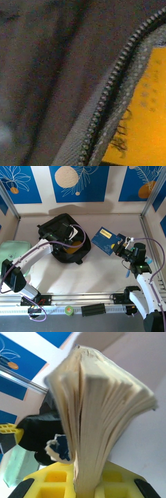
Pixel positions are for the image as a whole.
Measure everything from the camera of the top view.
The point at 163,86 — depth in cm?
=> 21.3 cm
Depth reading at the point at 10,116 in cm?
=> 22.1 cm
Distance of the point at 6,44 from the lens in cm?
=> 23.2 cm
